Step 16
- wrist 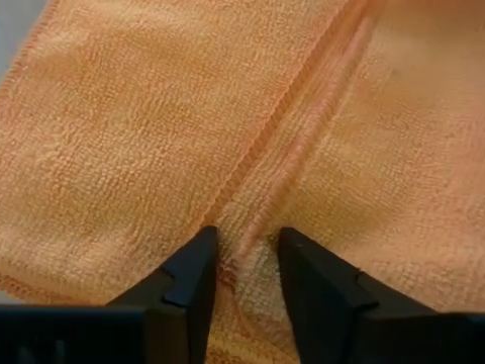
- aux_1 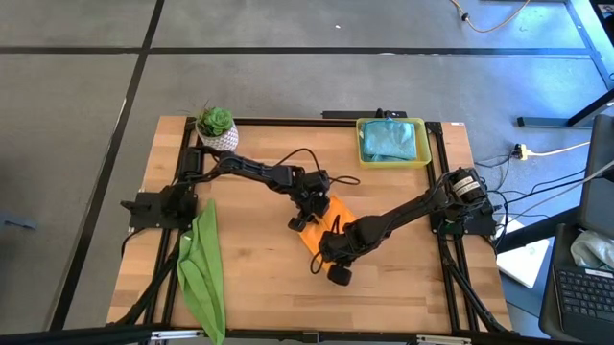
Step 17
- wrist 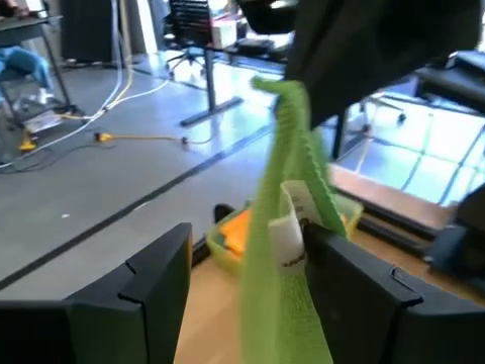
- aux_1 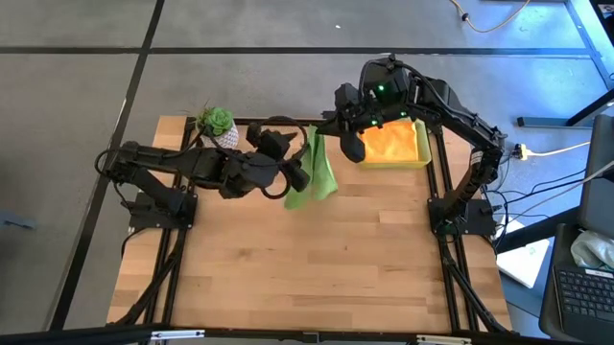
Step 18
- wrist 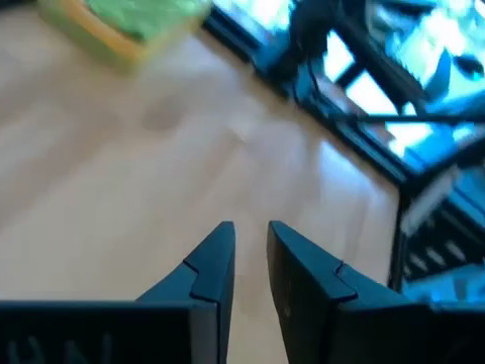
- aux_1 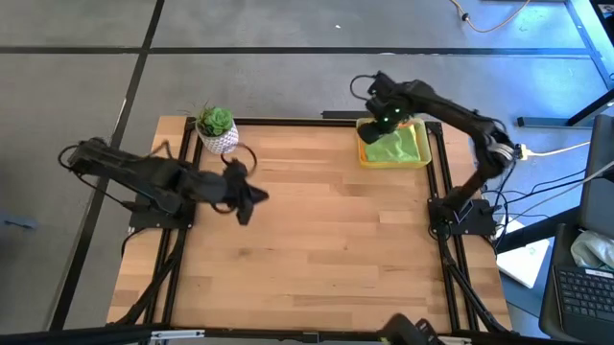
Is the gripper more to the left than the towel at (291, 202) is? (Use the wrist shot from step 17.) yes
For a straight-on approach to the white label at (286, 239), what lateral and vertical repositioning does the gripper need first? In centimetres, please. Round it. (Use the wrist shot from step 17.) right: 1 / up: 1
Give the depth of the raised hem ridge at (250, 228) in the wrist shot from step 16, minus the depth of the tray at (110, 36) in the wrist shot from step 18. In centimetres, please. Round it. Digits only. -35
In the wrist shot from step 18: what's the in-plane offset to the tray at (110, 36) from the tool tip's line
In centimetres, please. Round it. left: 16 / up: 10
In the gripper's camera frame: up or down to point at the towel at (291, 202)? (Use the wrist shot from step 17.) up
